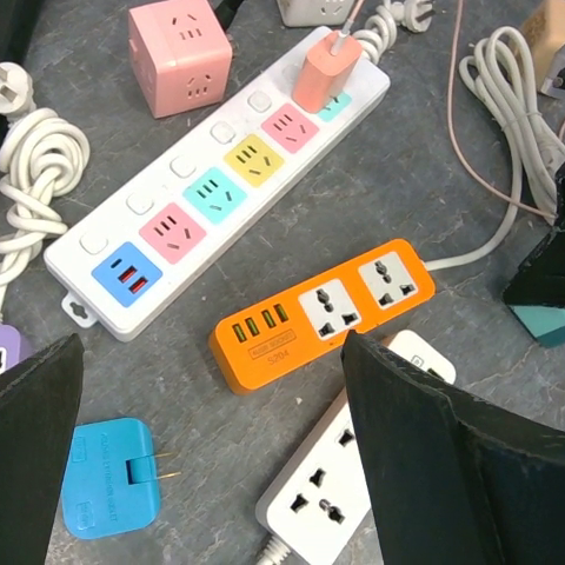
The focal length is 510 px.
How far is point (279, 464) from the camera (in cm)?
33.5
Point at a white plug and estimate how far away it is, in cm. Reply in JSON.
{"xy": [6, 87], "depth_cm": 34.0}
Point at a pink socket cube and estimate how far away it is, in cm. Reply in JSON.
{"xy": [180, 46], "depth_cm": 35.9}
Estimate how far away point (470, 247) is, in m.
0.41
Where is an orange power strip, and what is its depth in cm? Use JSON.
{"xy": [266, 340], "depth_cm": 32.8}
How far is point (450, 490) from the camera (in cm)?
8.1
